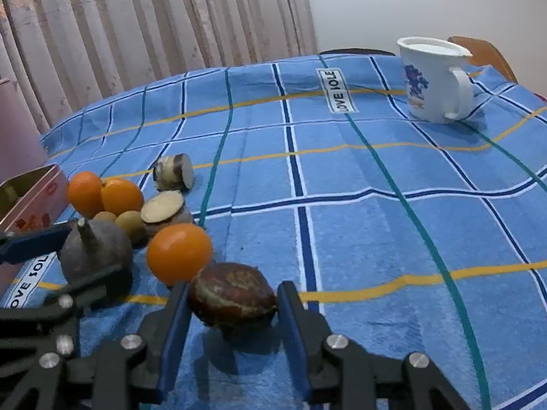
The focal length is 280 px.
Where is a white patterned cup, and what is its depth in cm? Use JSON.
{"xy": [440, 92], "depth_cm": 23.3}
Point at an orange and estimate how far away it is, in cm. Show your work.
Location: (180, 249)
Endpoints: (154, 274), (203, 230)
Span in the image = √((203 - 154)² + (274 - 230)²) = 66 px
Physical span ≈ 3.9 cm
Depth = focal length · physical span / span in the image = 280 · 3.9 / 66 = 16.5 cm
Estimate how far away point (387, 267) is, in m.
0.132
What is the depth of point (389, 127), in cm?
26.5
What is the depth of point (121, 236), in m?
0.165
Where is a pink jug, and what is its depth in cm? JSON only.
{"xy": [5, 133], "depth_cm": 39.7}
